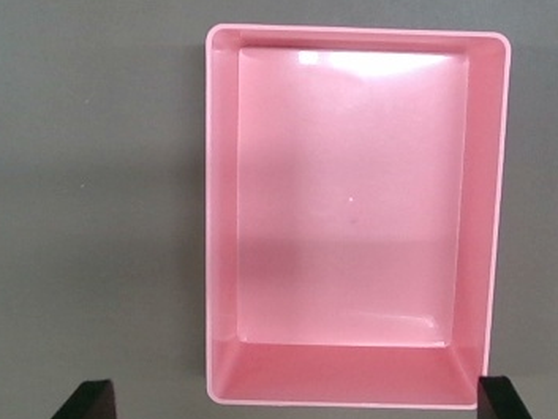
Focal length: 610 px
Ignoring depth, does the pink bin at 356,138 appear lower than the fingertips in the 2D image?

no

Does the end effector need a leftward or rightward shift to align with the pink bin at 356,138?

right

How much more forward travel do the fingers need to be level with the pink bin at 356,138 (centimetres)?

43 cm

